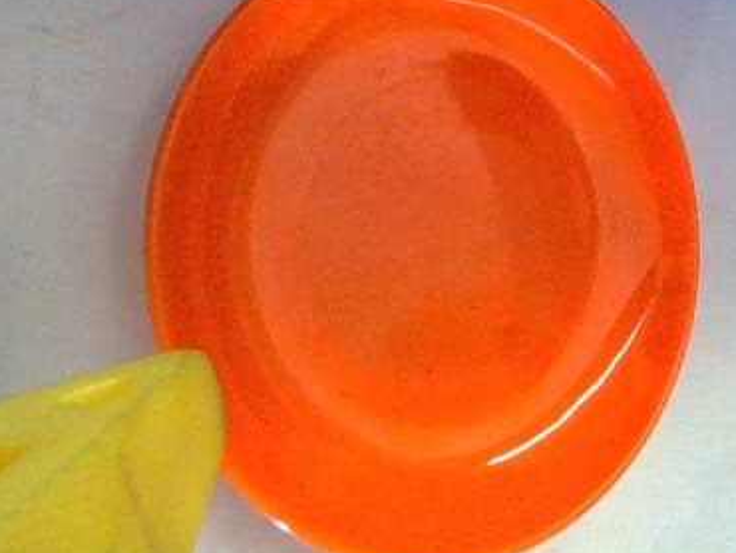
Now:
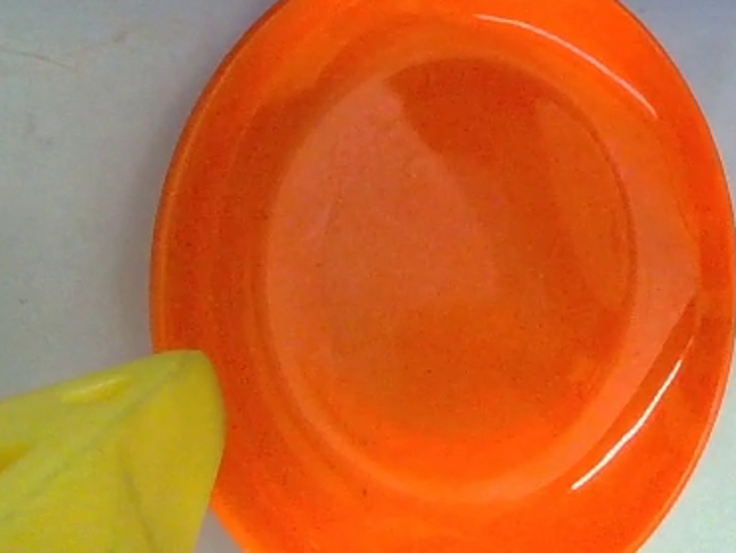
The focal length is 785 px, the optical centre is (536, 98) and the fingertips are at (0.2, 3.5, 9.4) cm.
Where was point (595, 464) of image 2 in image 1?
[561, 415]
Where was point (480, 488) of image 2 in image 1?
[452, 437]
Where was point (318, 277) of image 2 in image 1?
[301, 237]
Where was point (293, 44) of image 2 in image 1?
[274, 24]
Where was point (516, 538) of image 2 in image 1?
[485, 482]
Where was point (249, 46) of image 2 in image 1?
[235, 25]
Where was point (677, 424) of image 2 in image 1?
[638, 380]
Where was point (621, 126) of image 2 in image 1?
[587, 105]
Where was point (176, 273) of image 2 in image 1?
[168, 232]
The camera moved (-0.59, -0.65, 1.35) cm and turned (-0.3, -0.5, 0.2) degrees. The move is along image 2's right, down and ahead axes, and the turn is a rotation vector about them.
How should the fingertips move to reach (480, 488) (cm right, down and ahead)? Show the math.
Match in image 1: (452, 437)
Lens distortion: small
Without the rotation = (452, 437) rotated by (0.3, 0.5, -0.2) degrees = (460, 432)
Disparity in y = 432 - 488 = -56 px
Pixels from centre = 432 - 98 = 334 px
Depth = (focal length × move down - pixels from centre × move ahead) / disparity = (785 × (-0.65) - 334 × 1.35) / (-56) = (-510.25 - 450.9) / (-56) = -961.15 / (-56) = 17.2 cm
Right of the camera = (x - centre x) × depth / focal length = (480 - 536) × 17.2 / 785 = -1.2 cm
Down from the camera = (y - centre y) × depth / focal length = (488 - 98) × 17.2 / 785 = 8.5 cm
From the fingertips = (right, down, depth) - fingertips = (-1.2, 8.5, 17.2) - (0.2, 3.5, 9.4) = (-1.4, 5.0, 7.8) cm
Between the fingers? no
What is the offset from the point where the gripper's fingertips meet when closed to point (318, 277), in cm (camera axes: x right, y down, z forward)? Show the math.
Match in image 1: (301, 237)
Lens distortion: small
Without the rotation = (301, 237) rotated by (0.3, 0.5, -0.2) degrees = (309, 233)
Disparity in y = 233 - 277 = -44 px
Pixels from centre = 233 - 98 = 135 px
Depth = (focal length × move down - pixels from centre × move ahead) / disparity = (785 × (-0.65) - 135 × 1.35) / (-44) = (-510.25 - 182.25) / (-44) = -692.5 / (-44) = 15.7 cm
Right of the camera = (x - centre x) × depth / focal length = (318 - 536) × 15.7 / 785 = -4.4 cm
Down from the camera = (y - centre y) × depth / focal length = (277 - 98) × 15.7 / 785 = 3.6 cm
From the fingertips = (right, down, depth) - fingertips = (-4.4, 3.6, 15.7) - (0.2, 3.5, 9.4) = (-4.6, 0.1, 6.3) cm
Between the fingers? no
